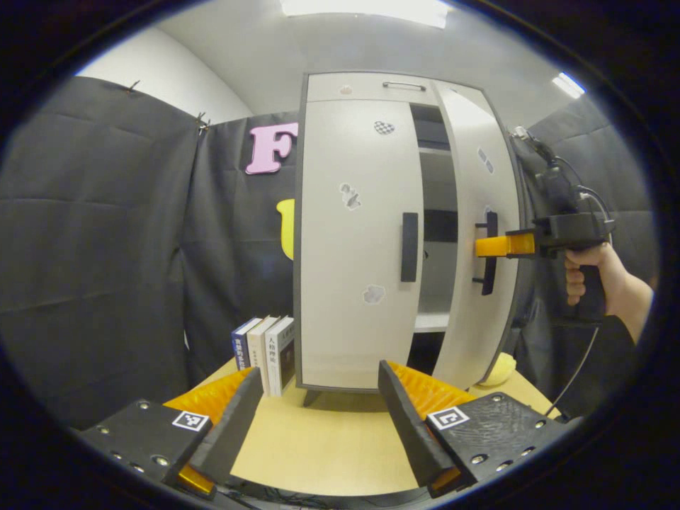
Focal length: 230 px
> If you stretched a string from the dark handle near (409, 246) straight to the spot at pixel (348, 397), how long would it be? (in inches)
23.9 inches
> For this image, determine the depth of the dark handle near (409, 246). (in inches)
17.8 inches
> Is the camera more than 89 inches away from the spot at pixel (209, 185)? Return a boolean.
False
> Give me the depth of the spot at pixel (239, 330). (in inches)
23.7 inches
